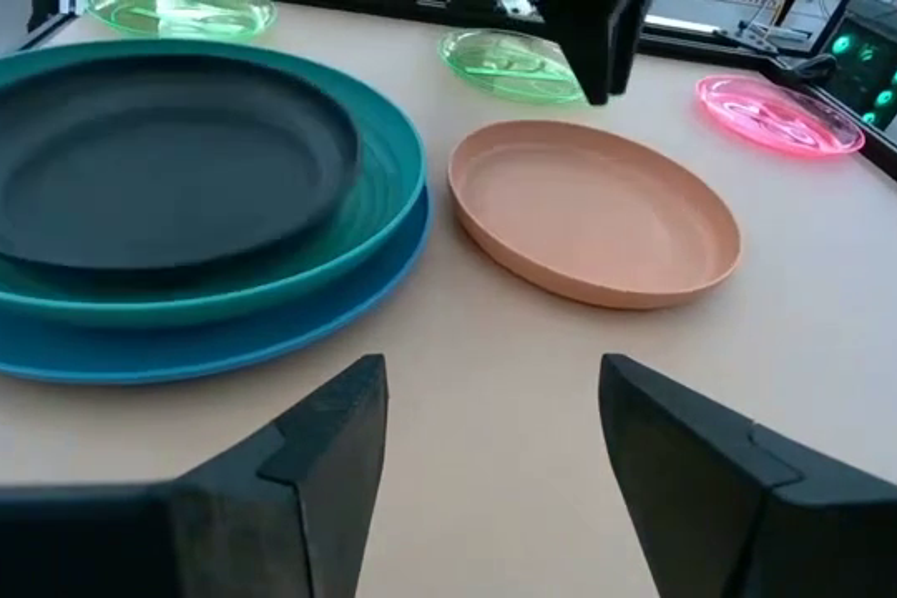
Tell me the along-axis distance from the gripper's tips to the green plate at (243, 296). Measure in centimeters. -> Roughly 9.0 centimeters
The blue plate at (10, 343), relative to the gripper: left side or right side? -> Left
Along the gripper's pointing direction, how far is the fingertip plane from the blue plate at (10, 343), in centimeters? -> Roughly 7.8 centimeters
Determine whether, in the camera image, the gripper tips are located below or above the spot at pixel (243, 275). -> Below
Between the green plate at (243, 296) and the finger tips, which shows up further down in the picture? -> The finger tips
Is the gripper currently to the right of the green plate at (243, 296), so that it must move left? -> Yes
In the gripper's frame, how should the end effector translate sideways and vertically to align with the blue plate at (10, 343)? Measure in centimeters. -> 16.6 centimeters left, then 2.6 centimeters down
